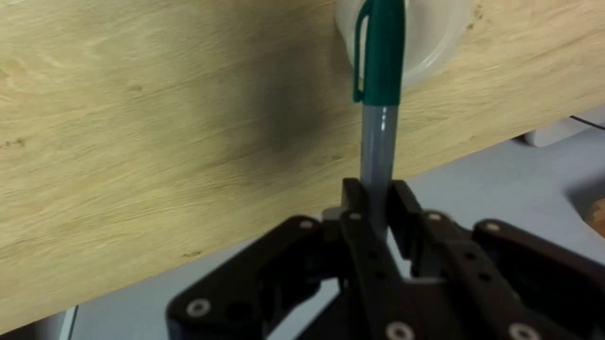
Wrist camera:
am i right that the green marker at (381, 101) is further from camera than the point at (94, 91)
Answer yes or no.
No.

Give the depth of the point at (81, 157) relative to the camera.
36.6 centimetres.

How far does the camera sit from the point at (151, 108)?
35.7 centimetres.

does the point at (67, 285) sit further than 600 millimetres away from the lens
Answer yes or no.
No.

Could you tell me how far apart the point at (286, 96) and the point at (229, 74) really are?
6.9 centimetres.

